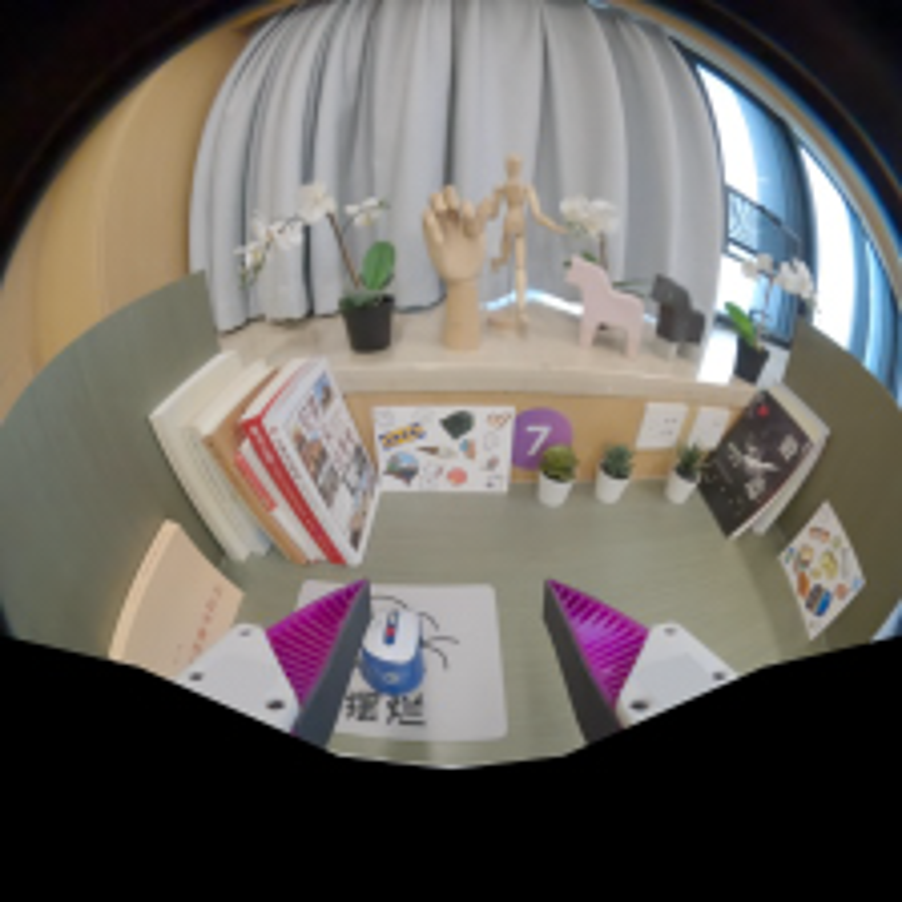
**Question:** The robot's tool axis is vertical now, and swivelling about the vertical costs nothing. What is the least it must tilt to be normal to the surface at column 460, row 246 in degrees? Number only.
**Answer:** 83

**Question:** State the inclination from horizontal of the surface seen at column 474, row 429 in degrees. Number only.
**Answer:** 81

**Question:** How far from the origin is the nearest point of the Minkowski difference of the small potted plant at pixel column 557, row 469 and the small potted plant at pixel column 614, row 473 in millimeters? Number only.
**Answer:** 41

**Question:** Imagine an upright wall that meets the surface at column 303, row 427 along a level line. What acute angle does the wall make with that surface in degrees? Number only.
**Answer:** 13

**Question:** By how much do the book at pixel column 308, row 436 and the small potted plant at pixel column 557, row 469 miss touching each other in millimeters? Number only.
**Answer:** 252

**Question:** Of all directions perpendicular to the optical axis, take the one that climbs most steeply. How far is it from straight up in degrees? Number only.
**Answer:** 37

